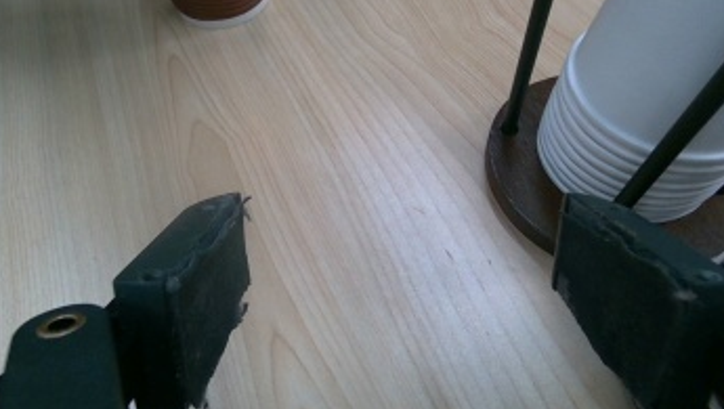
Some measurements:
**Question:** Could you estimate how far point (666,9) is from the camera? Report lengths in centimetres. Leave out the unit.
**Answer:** 12.7

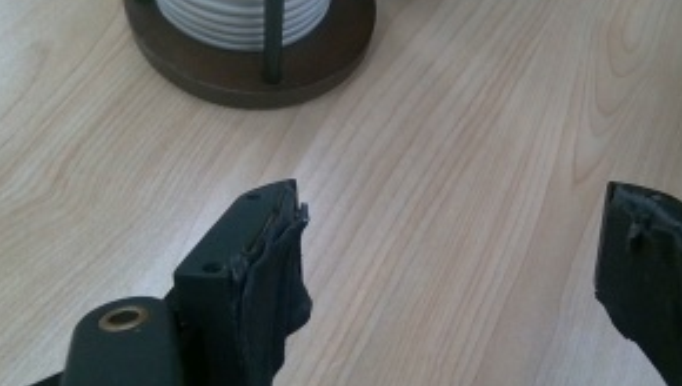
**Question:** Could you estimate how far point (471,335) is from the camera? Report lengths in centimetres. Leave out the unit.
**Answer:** 18.7

